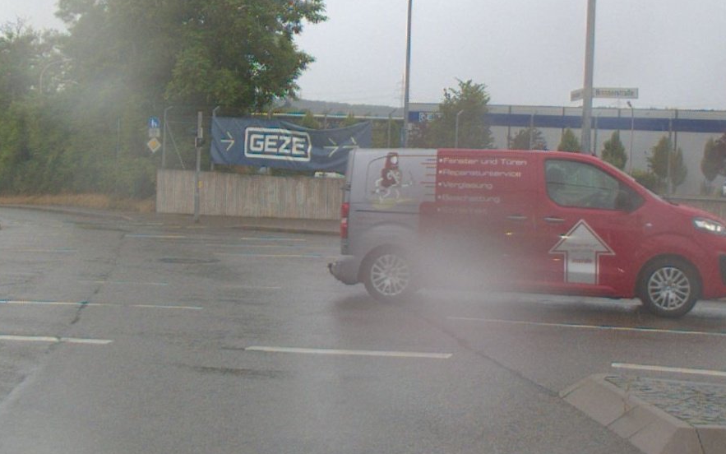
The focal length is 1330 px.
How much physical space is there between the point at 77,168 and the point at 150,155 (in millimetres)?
13753

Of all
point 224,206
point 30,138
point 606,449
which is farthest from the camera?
point 30,138

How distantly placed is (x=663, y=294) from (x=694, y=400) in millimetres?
7370

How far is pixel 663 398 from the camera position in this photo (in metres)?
8.51

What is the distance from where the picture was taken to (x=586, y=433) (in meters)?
7.93

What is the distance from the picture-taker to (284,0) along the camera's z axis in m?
49.7

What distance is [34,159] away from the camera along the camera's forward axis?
7800cm

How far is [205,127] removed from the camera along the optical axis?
4949 cm

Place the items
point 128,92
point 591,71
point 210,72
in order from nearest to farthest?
point 591,71
point 210,72
point 128,92

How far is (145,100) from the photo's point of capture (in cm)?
5038

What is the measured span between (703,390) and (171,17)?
41704 mm

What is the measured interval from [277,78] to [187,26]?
3794 millimetres

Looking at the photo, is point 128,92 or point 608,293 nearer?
point 608,293

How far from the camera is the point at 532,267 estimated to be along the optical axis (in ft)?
52.3

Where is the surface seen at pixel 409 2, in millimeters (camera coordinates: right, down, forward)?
(1385, -6320, 39216)

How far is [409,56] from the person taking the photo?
39236mm

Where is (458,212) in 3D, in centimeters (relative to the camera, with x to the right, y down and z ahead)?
(114, -17, 1604)

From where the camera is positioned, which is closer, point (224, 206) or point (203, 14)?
point (224, 206)

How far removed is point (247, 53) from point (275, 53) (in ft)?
5.20

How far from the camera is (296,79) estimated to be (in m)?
49.4

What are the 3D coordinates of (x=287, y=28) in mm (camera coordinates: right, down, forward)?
(-2935, -7342, 51160)

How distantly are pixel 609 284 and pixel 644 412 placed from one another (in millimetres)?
7806

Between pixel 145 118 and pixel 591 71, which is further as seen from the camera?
pixel 145 118
